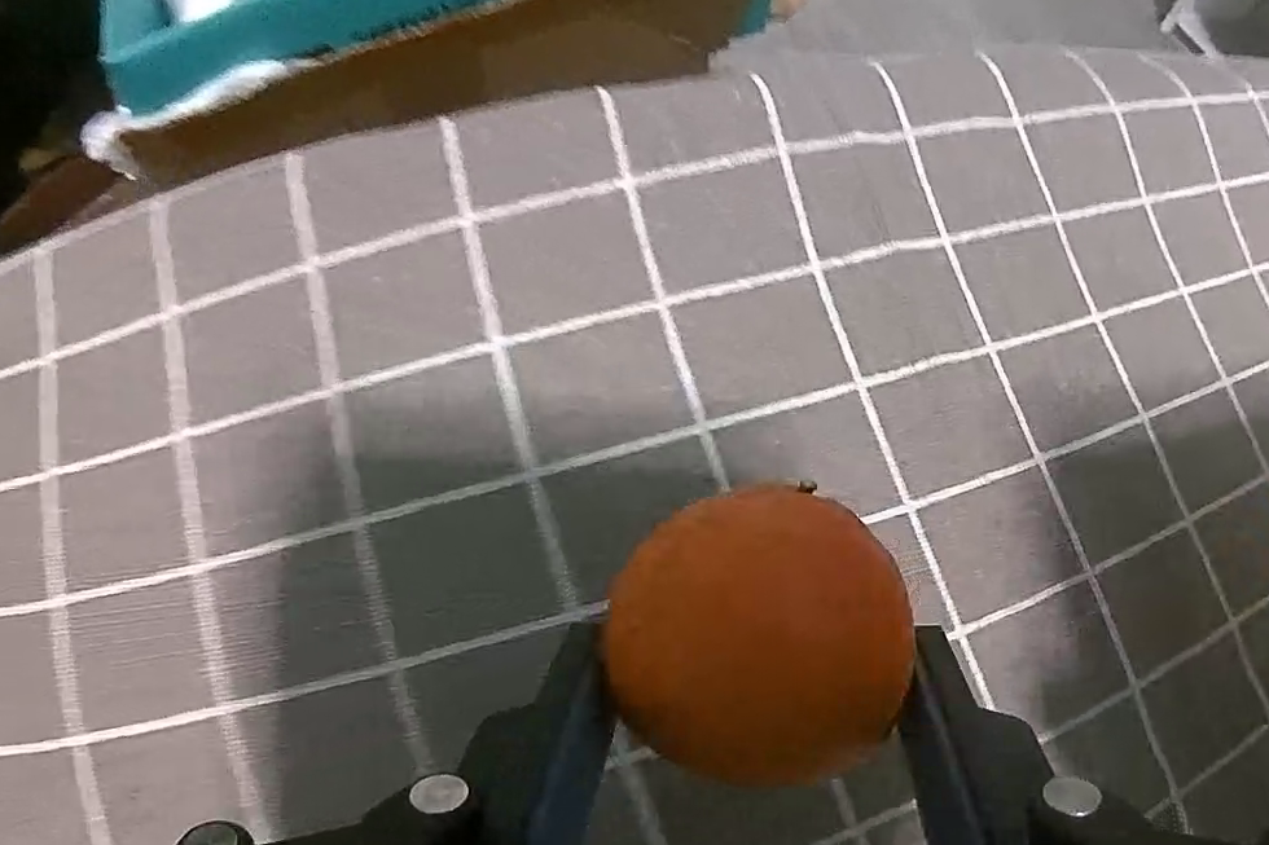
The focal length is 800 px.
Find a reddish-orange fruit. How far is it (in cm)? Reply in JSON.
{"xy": [758, 625], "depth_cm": 9.5}
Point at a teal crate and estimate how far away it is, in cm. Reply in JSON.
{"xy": [355, 0], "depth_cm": 27.0}
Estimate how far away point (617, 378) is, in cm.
18.3
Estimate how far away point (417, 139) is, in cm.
17.6
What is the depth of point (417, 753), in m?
0.146
